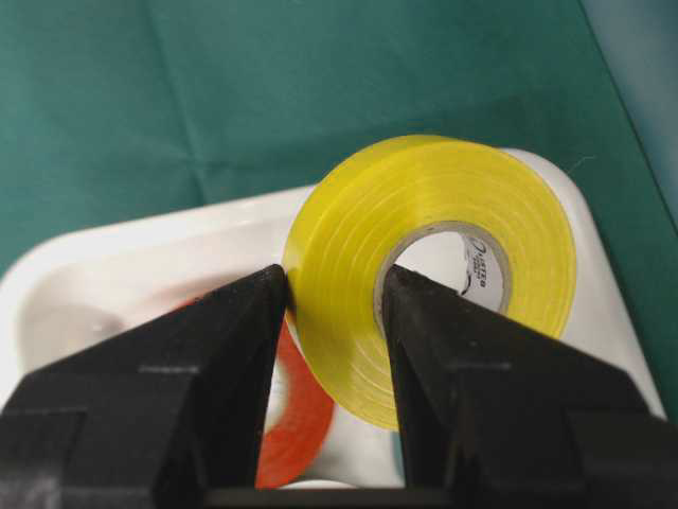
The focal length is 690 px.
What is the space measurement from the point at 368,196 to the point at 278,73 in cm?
19.0

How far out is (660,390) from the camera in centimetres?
30.5

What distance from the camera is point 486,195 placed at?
0.139m

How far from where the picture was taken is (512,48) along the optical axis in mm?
341

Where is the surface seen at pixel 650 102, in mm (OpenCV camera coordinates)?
(159, -82, 345)

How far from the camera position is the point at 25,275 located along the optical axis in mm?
218

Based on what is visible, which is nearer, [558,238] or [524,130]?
[558,238]

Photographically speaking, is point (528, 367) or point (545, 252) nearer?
point (528, 367)

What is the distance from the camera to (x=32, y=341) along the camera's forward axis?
222 millimetres

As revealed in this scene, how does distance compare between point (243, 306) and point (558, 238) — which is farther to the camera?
point (558, 238)

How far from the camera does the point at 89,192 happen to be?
0.896 feet

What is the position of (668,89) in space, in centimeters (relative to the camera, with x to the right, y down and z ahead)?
(16.9, -8.8, 34.6)

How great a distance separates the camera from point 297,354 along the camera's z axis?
9.82 inches

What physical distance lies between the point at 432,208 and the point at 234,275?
5.45 inches

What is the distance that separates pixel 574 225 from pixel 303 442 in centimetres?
13.4

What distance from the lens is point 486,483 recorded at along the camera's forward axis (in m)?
0.078

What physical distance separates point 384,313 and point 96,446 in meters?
0.078
